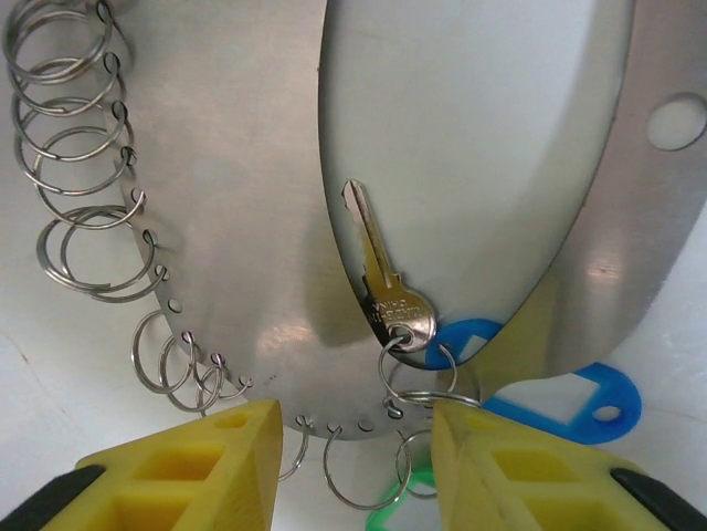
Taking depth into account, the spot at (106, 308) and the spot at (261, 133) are 7.6 cm apart.
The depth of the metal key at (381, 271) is 9.6 cm.
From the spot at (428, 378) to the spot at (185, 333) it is 6.7 cm.
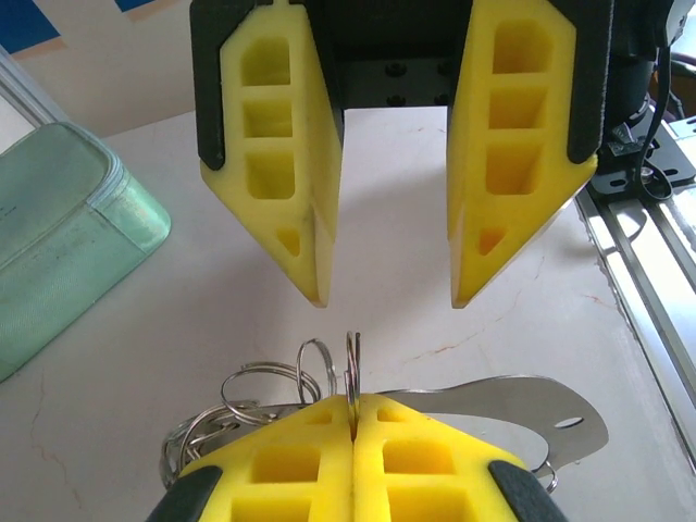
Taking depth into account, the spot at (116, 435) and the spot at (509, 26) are 37.6 cm apart.
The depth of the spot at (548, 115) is 8.2 cm.
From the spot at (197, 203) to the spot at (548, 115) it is 45.8 cm.
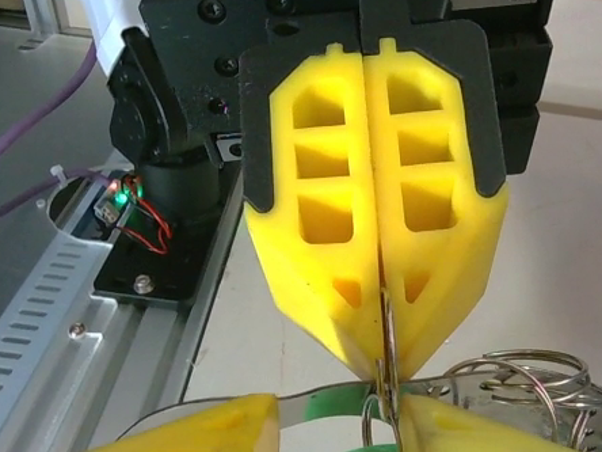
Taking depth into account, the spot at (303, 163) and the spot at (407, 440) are 5.4 cm apart.
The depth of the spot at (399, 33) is 11.4 cm.
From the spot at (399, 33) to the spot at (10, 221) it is 39.6 cm.
